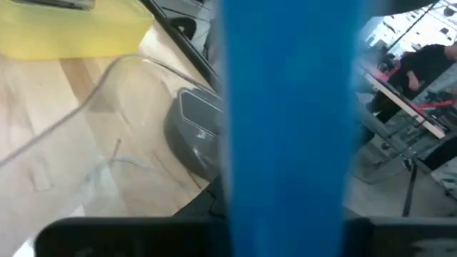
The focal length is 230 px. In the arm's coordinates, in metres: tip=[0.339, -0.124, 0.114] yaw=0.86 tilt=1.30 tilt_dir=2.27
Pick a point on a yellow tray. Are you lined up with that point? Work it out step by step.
Yellow tray: pixel (46, 32)
Going straight down, the gripper lands: below the picture
Error right in the picture ~ -0.188 m
Error up in the picture ~ 0.191 m
Picture right, in the arm's axes = (cos(yaw), sin(yaw)) = (cos(0.86), sin(0.86)) = (0.652, 0.758)
Picture up, in the arm's axes = (-sin(yaw), cos(yaw)) = (-0.758, 0.652)
Move = error right * picture right + error up * picture up = -0.188 * (0.652, 0.758) + 0.191 * (-0.758, 0.652) = (-0.267, -0.018) m
Goal = tip + move = (0.339, -0.124) + (-0.267, -0.018) = (0.072, -0.142) m
Distance to move = sqrt((-0.267)**2 + (-0.018)**2) = 0.268 m
Lined up (within 0.02 m)? 0.268 >= 0.02, so no
